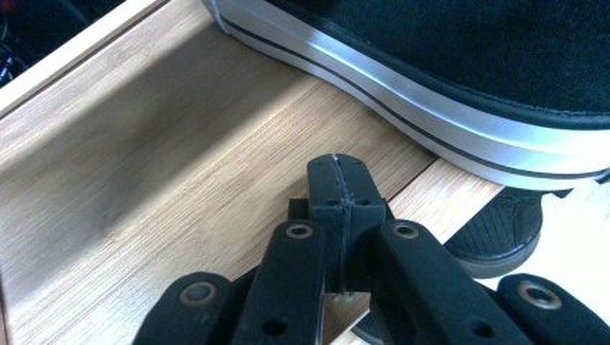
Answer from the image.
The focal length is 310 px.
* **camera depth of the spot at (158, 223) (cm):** 12.8
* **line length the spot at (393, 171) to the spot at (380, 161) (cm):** 0.6
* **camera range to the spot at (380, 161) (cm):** 11.6
